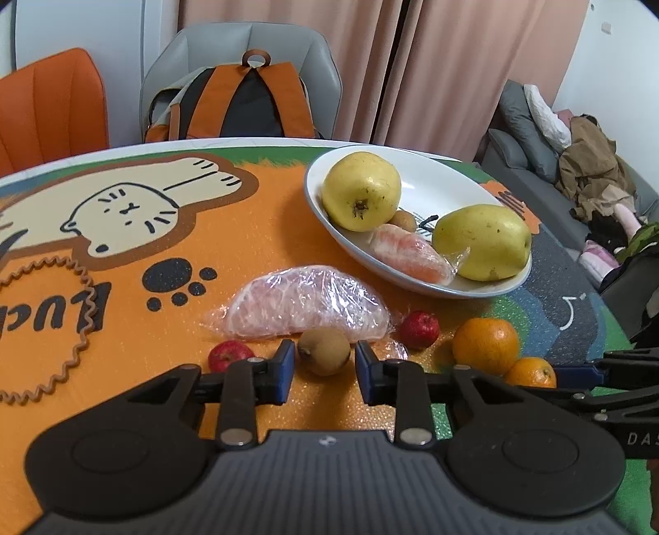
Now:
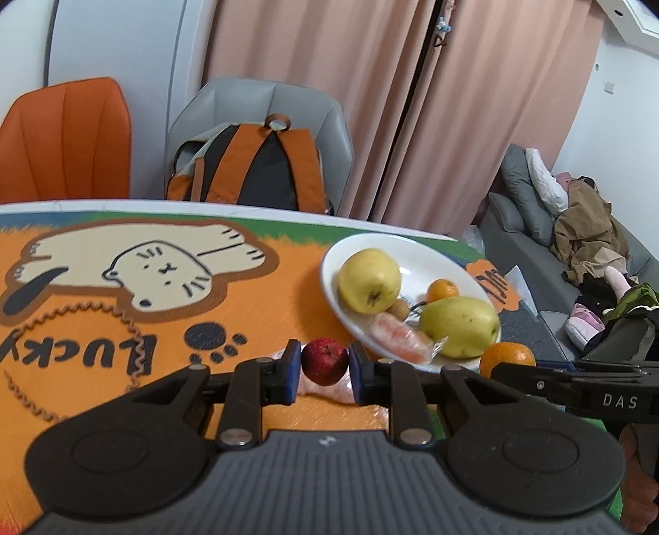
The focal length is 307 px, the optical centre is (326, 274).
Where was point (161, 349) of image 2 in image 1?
[115, 298]
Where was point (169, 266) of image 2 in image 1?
[131, 206]
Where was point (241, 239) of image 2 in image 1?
[215, 168]
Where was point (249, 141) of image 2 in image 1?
[227, 81]
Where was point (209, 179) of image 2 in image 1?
[186, 123]
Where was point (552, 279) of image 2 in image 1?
[560, 215]
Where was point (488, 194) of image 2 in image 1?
[488, 131]
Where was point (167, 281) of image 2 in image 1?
[127, 221]
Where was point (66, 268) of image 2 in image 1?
[26, 231]
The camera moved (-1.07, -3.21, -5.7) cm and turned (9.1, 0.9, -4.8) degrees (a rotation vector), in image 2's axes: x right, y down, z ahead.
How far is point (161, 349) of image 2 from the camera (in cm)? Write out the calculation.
In image 1: (115, 298)
Lens distortion: too large to triangulate
Depth ≈ 22.3 cm
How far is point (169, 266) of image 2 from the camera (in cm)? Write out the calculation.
In image 1: (131, 206)
Lens distortion: too large to triangulate
Depth ≈ 30.0 cm
